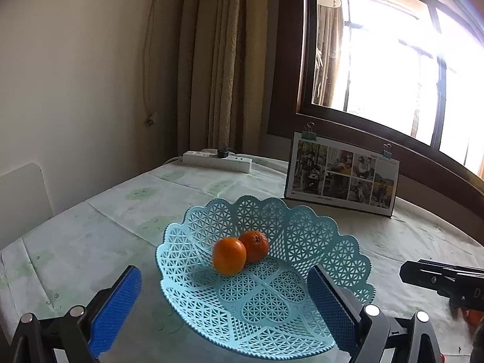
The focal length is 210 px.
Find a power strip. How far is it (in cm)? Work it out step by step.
Location: (233, 163)
Endpoints: (182, 156), (251, 165)
Span in pixels = √((251 - 182)² + (165 - 156)²) = 70 px
True span ≈ 18.9 cm
Distance = focal length · true span / span in pixels = 210 · 18.9 / 70 = 56.7 cm
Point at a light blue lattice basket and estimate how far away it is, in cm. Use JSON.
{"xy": [261, 312], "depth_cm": 18.5}
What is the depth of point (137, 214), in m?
0.322
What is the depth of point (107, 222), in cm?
29.7
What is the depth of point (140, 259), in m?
0.237
